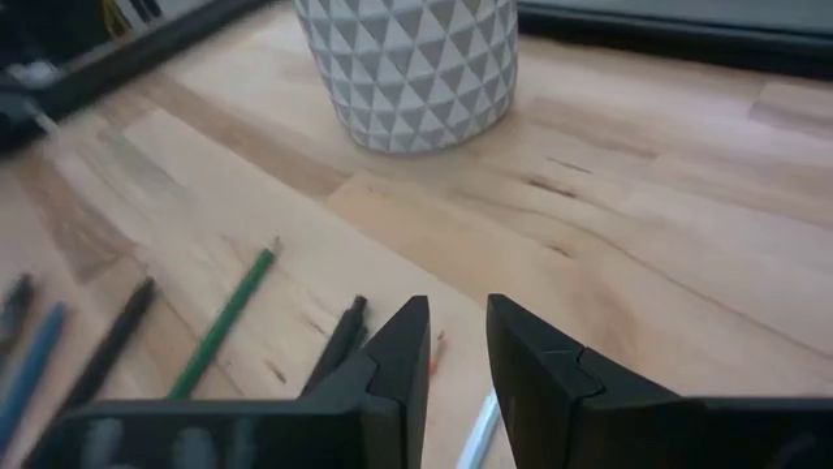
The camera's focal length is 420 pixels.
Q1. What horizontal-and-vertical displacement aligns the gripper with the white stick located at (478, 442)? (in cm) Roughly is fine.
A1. Right by 1 cm, down by 7 cm

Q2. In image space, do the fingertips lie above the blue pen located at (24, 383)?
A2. Yes

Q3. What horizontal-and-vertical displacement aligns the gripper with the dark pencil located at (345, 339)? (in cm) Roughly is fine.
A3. Left by 4 cm, down by 5 cm

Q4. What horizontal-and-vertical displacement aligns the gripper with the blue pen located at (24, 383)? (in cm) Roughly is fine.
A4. Left by 21 cm, down by 9 cm

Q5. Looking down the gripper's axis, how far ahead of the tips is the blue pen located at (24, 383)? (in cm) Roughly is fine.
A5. Approximately 8 cm

